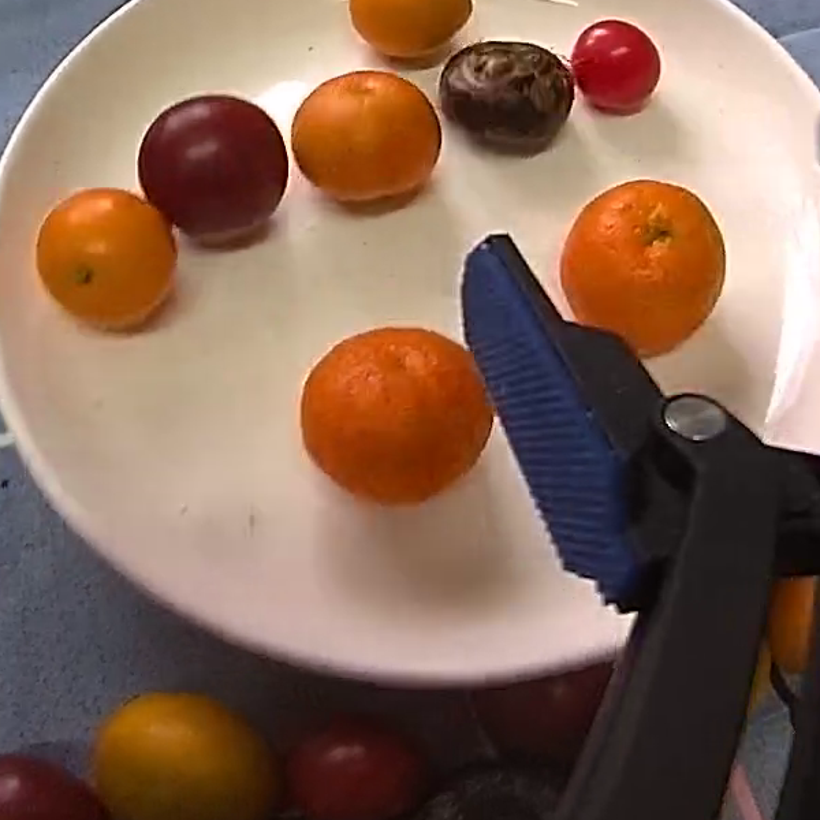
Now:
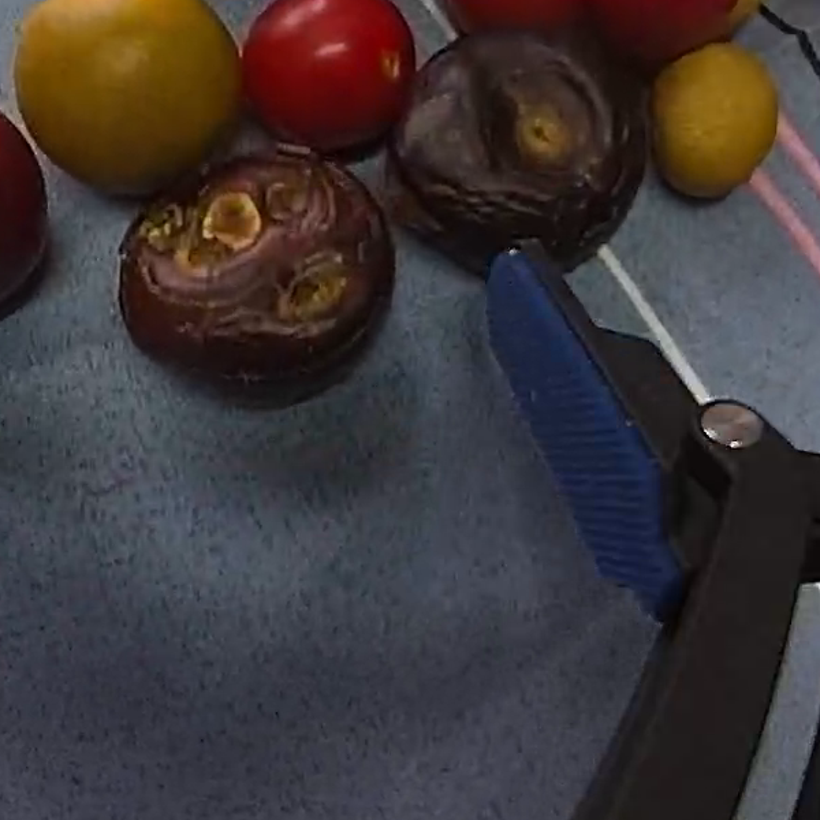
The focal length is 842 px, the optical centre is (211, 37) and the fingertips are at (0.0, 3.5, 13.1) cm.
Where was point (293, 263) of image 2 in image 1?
out of view
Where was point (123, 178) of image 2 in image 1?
out of view
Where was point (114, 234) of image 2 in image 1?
out of view
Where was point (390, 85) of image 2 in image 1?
[400, 802]
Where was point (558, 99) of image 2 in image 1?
out of view
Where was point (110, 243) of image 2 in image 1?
out of view
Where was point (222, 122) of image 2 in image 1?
[258, 809]
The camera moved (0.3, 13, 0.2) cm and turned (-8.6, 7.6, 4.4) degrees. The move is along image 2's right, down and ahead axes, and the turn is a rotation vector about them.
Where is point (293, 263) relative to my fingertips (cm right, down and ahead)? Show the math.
In image 1: out of view, so can't triangulate
Depth ≈ 11.6 cm
Right of the camera = (x - centre x) · depth / focal length = (293 - 211) · 11.6 / 842 = 1.1 cm
Down from the camera = (y - centre y) · depth / focal length = (263 - 37) · 11.6 / 842 = 3.1 cm
From the fingertips = (right, down, depth) - fingertips = (1.1, 3.1, 11.6) - (0.0, 3.5, 13.1) = (1.1, -0.4, -1.5) cm
Between the fingers? yes
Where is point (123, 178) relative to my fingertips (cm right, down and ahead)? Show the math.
In image 1: out of view, so can't triangulate
Depth ≈ 13.5 cm
Right of the camera = (x - centre x) · depth / focal length = (123 - 211) · 13.5 / 842 = -1.4 cm
Down from the camera = (y - centre y) · depth / focal length = (178 - 37) · 13.5 / 842 = 2.3 cm
From the fingertips = (right, down, depth) - fingertips = (-1.4, 2.3, 13.5) - (0.0, 3.5, 13.1) = (-1.4, -1.2, 0.4) cm
Between the fingers? maybe
